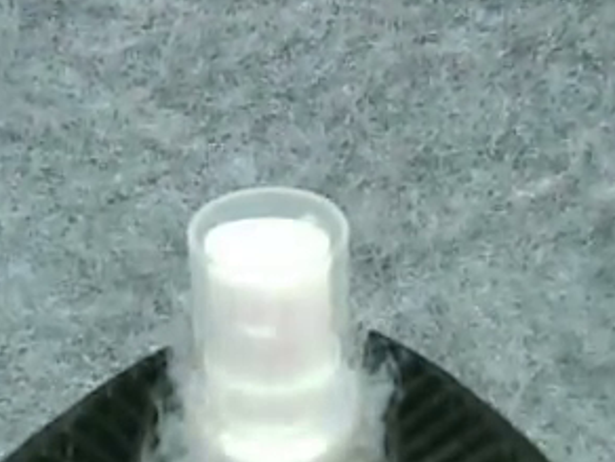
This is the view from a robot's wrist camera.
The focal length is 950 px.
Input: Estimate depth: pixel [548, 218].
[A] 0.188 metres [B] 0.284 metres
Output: A
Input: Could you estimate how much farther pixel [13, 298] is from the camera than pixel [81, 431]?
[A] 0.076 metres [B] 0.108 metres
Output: A
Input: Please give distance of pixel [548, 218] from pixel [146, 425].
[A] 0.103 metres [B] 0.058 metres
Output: A
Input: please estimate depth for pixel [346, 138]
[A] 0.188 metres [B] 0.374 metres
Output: A
